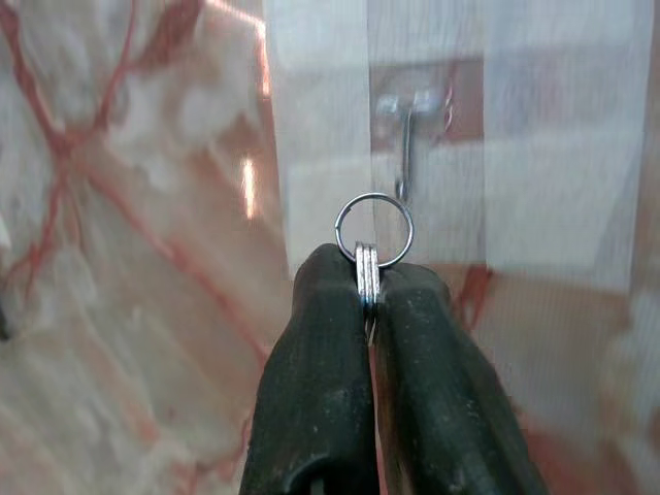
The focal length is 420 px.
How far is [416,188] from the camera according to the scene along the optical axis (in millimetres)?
113

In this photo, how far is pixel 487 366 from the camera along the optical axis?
6.5cm

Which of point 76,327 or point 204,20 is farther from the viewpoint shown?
point 76,327

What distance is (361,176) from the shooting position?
0.391 feet

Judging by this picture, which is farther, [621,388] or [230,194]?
[230,194]

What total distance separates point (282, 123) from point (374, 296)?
63mm

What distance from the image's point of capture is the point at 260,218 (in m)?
0.141

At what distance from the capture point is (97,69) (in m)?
0.156

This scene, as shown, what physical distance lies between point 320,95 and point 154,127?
7.0 cm

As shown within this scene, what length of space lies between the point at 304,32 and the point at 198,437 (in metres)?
0.172

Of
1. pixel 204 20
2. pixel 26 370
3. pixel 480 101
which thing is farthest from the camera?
pixel 26 370

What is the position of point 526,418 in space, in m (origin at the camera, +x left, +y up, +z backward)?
(-0.054, -0.047, -0.116)

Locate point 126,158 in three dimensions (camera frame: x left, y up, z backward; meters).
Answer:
(0.080, 0.035, -0.162)

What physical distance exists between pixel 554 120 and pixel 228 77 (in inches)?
3.70

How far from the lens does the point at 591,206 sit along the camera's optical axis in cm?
9.5

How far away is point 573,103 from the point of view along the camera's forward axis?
3.59 inches

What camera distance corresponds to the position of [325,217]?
0.423 feet

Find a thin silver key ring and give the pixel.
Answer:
(373, 230)
